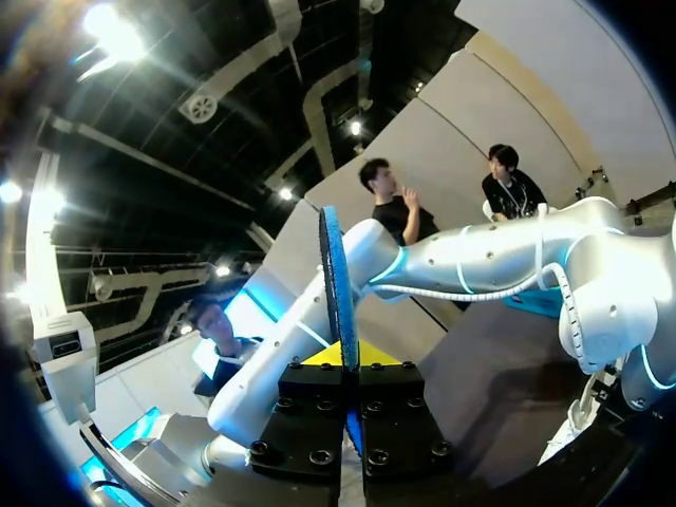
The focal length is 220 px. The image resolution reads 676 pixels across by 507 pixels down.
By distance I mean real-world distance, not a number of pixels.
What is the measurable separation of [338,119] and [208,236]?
14.069ft

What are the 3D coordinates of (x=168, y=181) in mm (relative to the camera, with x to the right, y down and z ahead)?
(-3286, -1407, 2771)

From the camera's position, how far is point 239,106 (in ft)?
8.94

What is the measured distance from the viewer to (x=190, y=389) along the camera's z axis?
2072 millimetres

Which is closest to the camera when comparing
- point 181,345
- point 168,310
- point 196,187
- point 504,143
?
point 504,143

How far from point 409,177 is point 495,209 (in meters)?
0.81

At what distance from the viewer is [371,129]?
4.68 metres

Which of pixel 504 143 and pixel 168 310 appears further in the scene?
pixel 168 310

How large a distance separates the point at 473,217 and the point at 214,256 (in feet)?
20.24

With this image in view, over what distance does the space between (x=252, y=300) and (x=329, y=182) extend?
1.22 metres

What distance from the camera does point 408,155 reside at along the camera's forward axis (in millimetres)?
1802

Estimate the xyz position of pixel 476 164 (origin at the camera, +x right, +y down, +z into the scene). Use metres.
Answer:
(1.132, -0.871, 1.665)

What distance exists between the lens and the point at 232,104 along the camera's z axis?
2595 mm

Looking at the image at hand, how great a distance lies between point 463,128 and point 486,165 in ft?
1.32

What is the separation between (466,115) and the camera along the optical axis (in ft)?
5.02

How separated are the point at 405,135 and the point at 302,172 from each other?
4.20 meters

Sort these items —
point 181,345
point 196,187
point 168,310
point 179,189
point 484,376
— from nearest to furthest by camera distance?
point 484,376, point 181,345, point 179,189, point 196,187, point 168,310

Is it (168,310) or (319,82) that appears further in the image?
(168,310)

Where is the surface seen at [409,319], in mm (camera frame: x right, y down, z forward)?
(456, 479, 1705)

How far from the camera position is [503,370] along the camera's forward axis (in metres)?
0.48

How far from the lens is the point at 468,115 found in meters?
1.52

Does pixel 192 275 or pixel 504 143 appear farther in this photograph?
pixel 192 275

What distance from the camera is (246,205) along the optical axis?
509.7 cm
